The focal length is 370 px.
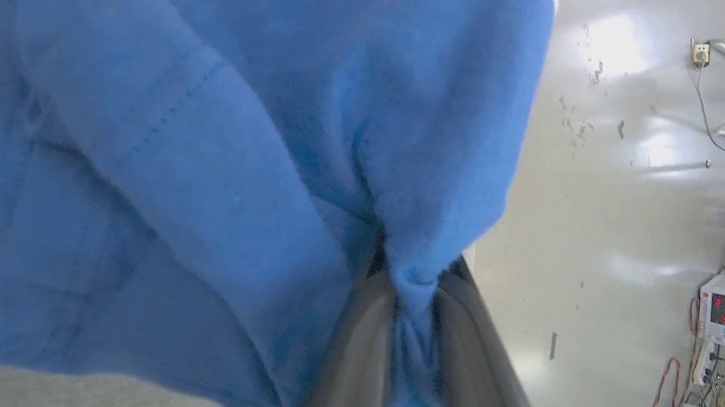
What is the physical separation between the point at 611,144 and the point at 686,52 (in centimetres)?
72.2

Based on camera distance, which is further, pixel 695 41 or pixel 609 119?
pixel 695 41

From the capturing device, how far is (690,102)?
1.39 meters

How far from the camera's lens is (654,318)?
1.37 m

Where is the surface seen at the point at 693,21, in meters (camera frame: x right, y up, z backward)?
(1.394, 0.768, -1.353)

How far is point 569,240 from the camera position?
1.04 m

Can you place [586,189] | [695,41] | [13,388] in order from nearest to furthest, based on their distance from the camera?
[13,388], [586,189], [695,41]

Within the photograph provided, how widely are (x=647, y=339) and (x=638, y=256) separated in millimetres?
379

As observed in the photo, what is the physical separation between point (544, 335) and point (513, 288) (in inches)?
8.84

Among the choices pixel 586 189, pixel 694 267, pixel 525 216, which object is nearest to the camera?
pixel 525 216

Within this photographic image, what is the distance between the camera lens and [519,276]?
93.5cm

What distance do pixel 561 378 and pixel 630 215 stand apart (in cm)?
60.3

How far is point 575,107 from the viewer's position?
99.2cm

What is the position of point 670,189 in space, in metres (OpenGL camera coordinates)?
(1.235, 0.053, -1.344)

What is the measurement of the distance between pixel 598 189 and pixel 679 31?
2.780ft

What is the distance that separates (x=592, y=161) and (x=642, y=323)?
29.44 inches

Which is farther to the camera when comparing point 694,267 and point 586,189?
point 694,267

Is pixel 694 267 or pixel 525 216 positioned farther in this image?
pixel 694 267

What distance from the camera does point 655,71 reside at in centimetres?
120.9

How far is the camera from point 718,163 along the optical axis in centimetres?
160.3

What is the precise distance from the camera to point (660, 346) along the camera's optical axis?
1420mm

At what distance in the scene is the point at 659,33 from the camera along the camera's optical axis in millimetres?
1205

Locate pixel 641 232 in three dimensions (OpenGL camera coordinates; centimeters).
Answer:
(101.9, -10.7, -124.6)
